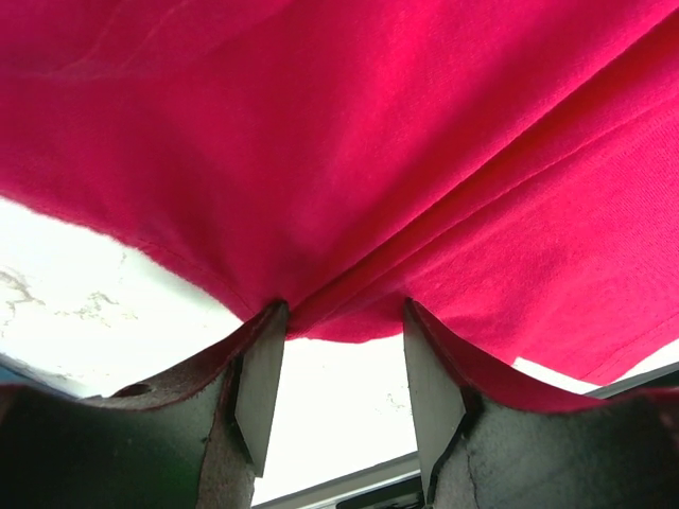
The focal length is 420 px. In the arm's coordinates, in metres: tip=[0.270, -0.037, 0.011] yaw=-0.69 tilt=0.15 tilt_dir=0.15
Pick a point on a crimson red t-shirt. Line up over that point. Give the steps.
Crimson red t-shirt: at (341, 158)
Going straight down, the gripper lands at: (340, 308)
Gap right in the image ≈ 0.002 m
Gap up in the image ≈ 0.061 m
Image right, in the arm's axes = (cos(yaw), sin(yaw)) = (cos(-0.69), sin(-0.69)) = (0.771, -0.637)
Image up, in the arm's axes = (-sin(yaw), cos(yaw)) = (0.637, 0.771)
Move = gap right × image right + gap up × image up = 0.002 × (0.771, -0.637) + 0.061 × (0.637, 0.771) = (0.040, 0.046) m
Goal = tip + move = (0.270, -0.037) + (0.040, 0.046) = (0.310, 0.009) m
Distance to move = √(0.040² + 0.046²) = 0.061 m
Lined up to begin with (within 0.02 m)? 0.061 ≥ 0.02, so no
